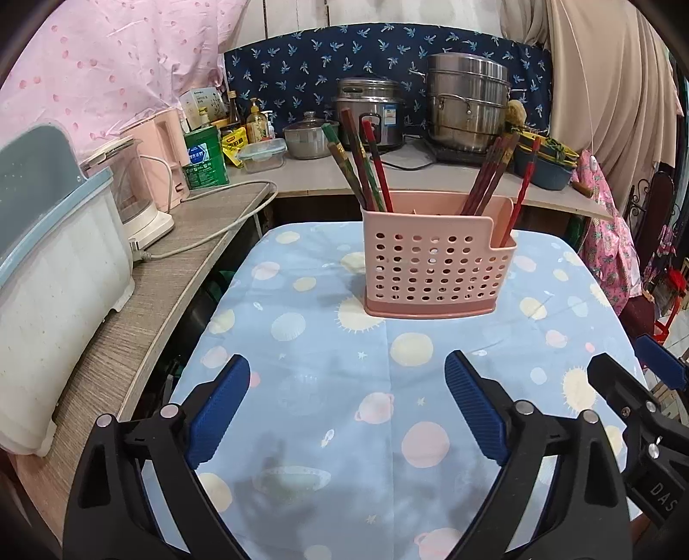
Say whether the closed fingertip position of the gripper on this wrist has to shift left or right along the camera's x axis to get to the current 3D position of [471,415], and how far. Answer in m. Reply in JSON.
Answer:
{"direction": "right", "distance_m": 0.047}

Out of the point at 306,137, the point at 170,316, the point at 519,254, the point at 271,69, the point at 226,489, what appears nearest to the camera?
the point at 226,489

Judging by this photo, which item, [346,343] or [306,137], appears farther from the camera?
[306,137]

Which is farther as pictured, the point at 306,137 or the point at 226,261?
the point at 306,137

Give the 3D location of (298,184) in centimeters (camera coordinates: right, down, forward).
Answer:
(-11.8, -23.8, 62.9)

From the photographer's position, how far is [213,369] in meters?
0.287

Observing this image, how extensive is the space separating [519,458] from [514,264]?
1.438ft

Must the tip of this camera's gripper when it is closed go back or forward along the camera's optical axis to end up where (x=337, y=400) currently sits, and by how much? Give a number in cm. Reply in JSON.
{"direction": "forward", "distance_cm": 12.5}

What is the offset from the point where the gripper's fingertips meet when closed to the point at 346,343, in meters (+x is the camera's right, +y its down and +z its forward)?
(0.001, 0.042, 0.180)

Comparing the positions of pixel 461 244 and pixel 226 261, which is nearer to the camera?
pixel 461 244

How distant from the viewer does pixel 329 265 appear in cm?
42.8

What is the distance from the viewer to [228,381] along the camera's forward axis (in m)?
0.088

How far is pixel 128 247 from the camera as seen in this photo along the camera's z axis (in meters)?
0.281

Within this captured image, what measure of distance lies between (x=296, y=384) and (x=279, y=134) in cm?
113.9

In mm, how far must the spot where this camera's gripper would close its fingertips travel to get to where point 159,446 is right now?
97

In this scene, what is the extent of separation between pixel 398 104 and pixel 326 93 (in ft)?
1.235

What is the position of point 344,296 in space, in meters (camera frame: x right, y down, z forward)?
(-0.002, 0.024, 0.373)

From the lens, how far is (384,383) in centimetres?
26.6

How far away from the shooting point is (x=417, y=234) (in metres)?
0.258

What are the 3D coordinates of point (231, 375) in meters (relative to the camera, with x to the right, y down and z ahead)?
(-0.044, 0.038, 0.092)

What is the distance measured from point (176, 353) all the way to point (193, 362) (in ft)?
0.716

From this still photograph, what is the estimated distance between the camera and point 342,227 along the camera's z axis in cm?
51.9

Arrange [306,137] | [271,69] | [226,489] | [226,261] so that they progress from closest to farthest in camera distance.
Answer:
[226,489] < [226,261] < [306,137] < [271,69]

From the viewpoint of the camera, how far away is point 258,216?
2.200ft

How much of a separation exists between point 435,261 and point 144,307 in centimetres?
37.8

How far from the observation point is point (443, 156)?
706 mm

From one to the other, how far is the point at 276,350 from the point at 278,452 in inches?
5.01
